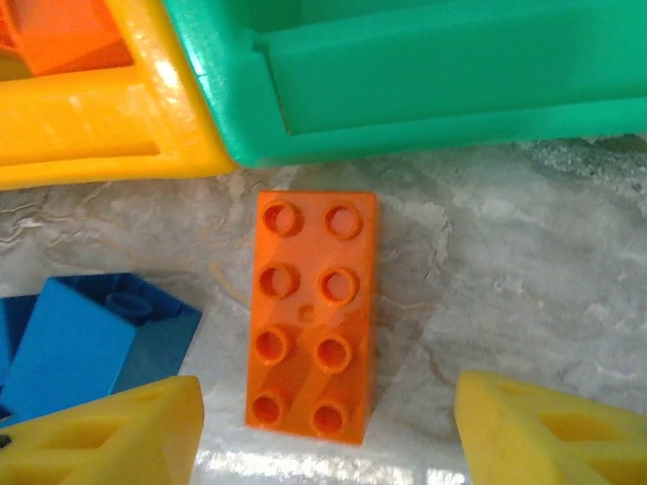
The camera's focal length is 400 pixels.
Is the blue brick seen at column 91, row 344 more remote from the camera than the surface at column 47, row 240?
No.

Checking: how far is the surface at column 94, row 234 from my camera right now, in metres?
0.140 m.

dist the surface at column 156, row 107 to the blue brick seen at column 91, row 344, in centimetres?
6.3 cm.

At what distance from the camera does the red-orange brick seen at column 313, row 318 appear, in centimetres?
9.9 cm.

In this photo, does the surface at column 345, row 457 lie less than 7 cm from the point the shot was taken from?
No.

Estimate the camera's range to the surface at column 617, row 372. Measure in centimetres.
10.1 cm.

